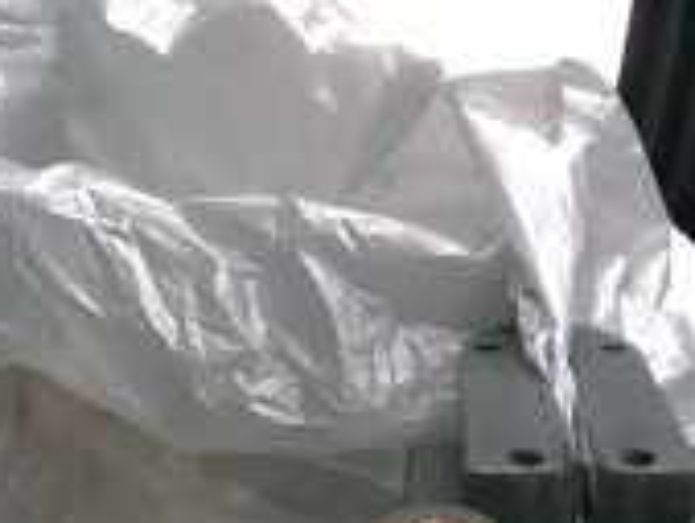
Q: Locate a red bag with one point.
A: Not visible
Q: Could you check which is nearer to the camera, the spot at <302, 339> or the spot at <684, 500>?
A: spot at <684, 500>
